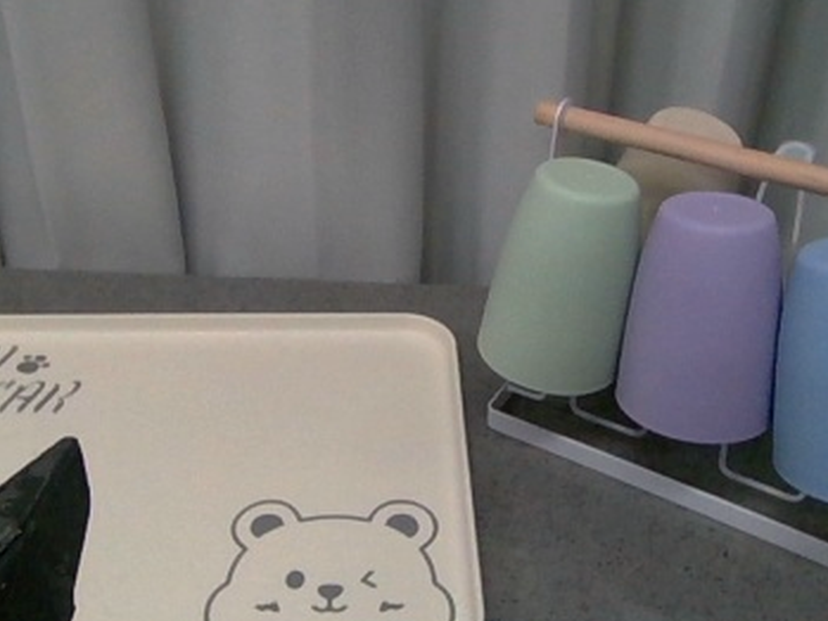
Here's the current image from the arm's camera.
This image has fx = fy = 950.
Question: Is the gripper located left or right of the cup rack at (734,487) in the camera view?
A) left B) right
Answer: A

Question: Which way along the image's horizontal axis does the cup rack at (734,487) need to go to meet the plate at (285,536)? Choose left or right.
A) right B) left
Answer: B

Question: If the goal is to close the gap to the plate at (285,536), should the gripper travel up or down in the image?
A) up B) down
Answer: B

